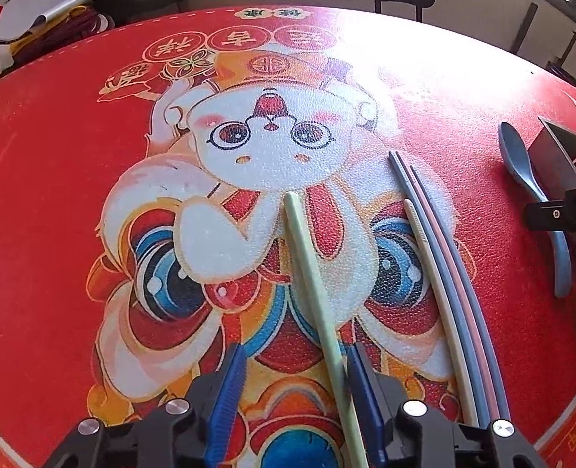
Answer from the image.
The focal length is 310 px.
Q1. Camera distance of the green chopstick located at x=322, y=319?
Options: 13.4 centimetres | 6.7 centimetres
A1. 13.4 centimetres

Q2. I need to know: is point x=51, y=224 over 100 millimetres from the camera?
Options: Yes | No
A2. Yes

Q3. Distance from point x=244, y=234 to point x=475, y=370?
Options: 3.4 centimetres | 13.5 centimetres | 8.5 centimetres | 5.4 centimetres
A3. 13.5 centimetres

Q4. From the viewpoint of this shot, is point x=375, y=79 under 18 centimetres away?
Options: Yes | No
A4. No

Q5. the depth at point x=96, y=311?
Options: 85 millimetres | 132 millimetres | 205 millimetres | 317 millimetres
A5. 132 millimetres

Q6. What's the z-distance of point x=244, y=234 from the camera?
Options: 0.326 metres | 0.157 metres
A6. 0.157 metres

